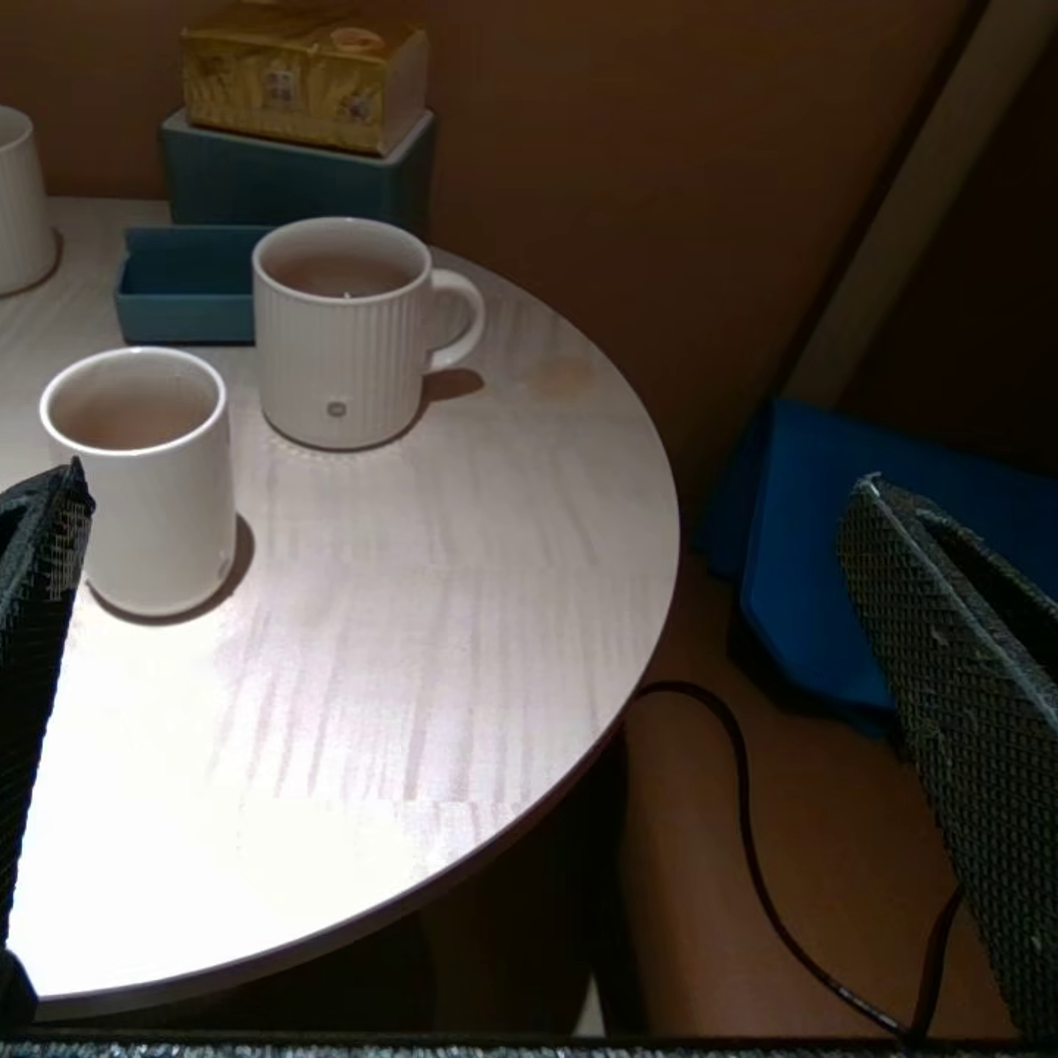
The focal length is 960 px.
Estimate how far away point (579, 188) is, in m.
0.653
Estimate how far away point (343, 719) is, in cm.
38.9
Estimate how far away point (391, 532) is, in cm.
45.9
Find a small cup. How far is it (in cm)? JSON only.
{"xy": [137, 416], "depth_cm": 41.0}
